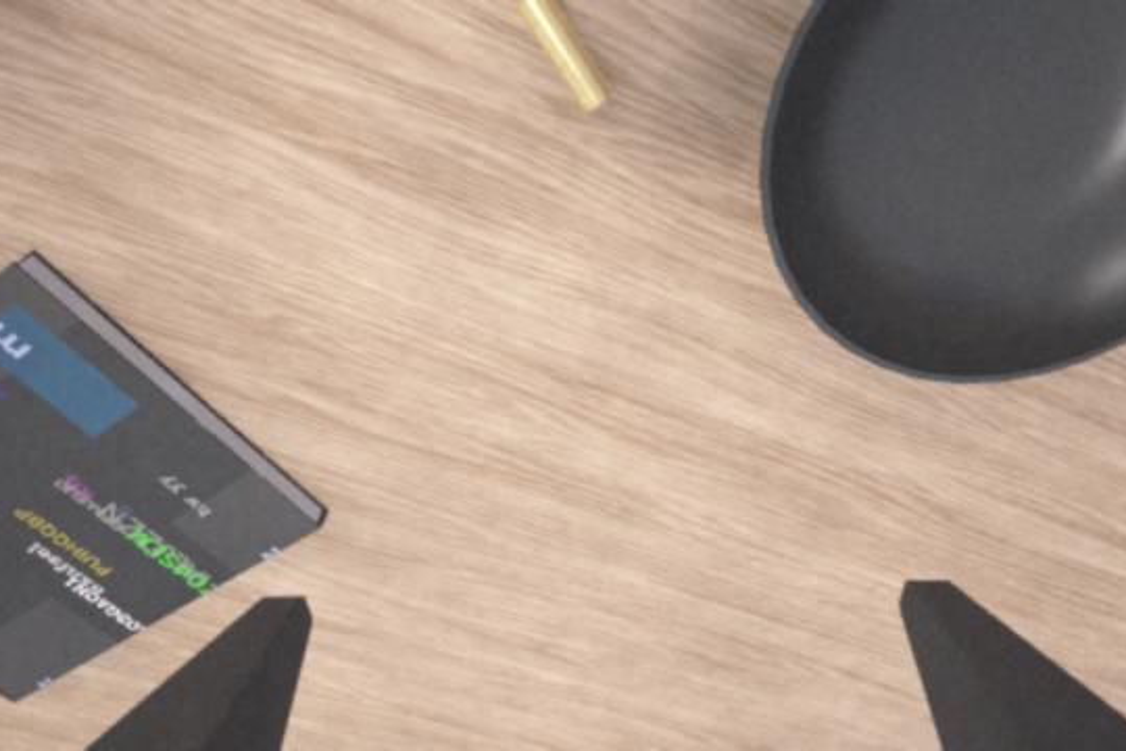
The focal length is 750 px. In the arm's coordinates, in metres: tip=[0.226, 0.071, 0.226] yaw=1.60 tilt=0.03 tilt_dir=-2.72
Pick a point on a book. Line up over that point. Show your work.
Book: at (80, 485)
Where the gripper would land: (601, 167)
Error right in the image ≈ -0.233 m
Error up in the image ≈ -0.131 m
Image right, in the arm's axes = (cos(yaw), sin(yaw)) = (cos(1.60), sin(1.60)) = (-0.029, 1.000)
Image up, in the arm's axes = (-sin(yaw), cos(yaw)) = (-1.000, -0.029)
Move = error right * image right + error up * image up = -0.233 * (-0.029, 1.000) + (-0.131) * (-1.000, -0.029) = (0.138, -0.229) m
Goal = tip + move = (0.226, 0.071) + (0.138, -0.229) = (0.364, -0.158) m
Length of the move = sqrt(0.138^2 + (-0.229)^2) = 0.267 m
Lined up already (within 0.02 m)? 0.267 >= 0.02, so no
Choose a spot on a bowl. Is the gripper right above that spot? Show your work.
Bowl: at (1012, 174)
Where the gripper would land: (601, 167)
Error right in the image ≈ 0.147 m
Error up in the image ≈ -0.005 m
Image right, in the arm's axes = (cos(yaw), sin(yaw)) = (cos(1.60), sin(1.60)) = (-0.029, 1.000)
Image up, in the arm's axes = (-sin(yaw), cos(yaw)) = (-1.000, -0.029)
Move = error right * image right + error up * image up = 0.147 * (-0.029, 1.000) + (-0.005) * (-1.000, -0.029) = (0.001, 0.147) m
Goal = tip + move = (0.226, 0.071) + (0.001, 0.147) = (0.227, 0.218) m
Length of the move = sqrt(0.001^2 + 0.147^2) = 0.147 m
Lined up (within 0.02 m)? 0.147 >= 0.02, so no
